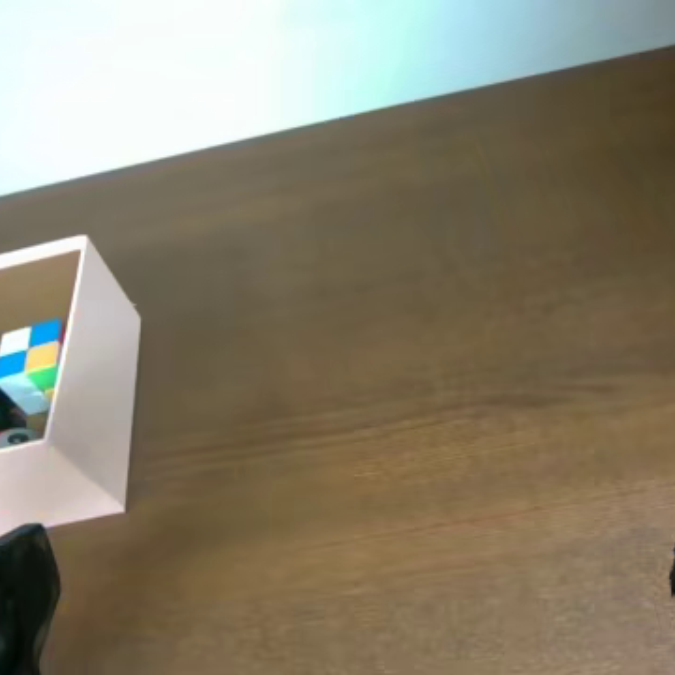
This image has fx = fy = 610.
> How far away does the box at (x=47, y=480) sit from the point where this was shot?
About 38.2 centimeters.
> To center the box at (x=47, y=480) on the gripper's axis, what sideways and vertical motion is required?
Left: 19.2 centimeters, down: 17.1 centimeters.
